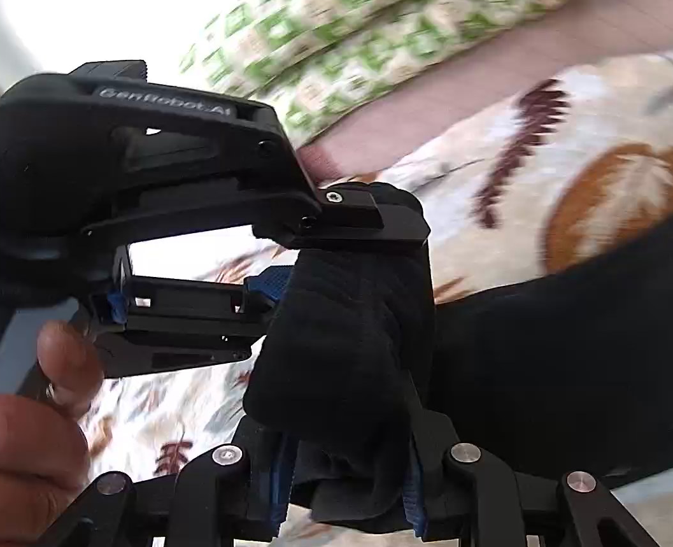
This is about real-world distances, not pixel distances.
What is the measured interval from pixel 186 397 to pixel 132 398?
8.03 inches

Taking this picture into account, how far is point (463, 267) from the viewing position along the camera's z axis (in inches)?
11.07

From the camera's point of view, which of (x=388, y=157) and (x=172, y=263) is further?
(x=172, y=263)

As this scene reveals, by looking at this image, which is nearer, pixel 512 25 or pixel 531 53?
pixel 512 25

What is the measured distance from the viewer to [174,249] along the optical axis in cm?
60.9

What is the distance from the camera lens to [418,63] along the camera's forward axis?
36.4cm

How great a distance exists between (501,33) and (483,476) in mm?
441

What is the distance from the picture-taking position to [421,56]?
0.355m

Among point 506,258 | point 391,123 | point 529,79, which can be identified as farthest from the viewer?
point 391,123

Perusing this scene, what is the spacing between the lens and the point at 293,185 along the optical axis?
3.92 inches

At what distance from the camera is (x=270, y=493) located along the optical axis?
0.234ft

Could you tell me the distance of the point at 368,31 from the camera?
0.359 meters

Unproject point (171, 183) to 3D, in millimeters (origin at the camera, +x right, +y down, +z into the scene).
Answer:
(-40, -22, 87)

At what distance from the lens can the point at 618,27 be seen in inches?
10.94

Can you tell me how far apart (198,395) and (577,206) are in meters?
0.410

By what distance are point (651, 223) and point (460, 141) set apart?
26.8cm

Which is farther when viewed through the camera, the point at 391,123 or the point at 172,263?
the point at 172,263

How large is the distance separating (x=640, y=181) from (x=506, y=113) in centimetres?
20.9

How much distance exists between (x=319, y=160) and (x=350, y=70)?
0.181m

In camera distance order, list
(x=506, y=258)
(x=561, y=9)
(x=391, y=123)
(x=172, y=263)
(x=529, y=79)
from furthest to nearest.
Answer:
1. (x=172, y=263)
2. (x=391, y=123)
3. (x=529, y=79)
4. (x=561, y=9)
5. (x=506, y=258)

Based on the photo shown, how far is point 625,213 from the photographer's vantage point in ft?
0.670

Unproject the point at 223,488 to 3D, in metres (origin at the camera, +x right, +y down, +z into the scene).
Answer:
(-0.023, 0.043, 0.068)

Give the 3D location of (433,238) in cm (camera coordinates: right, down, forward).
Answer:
(8.4, -3.0, 33.2)
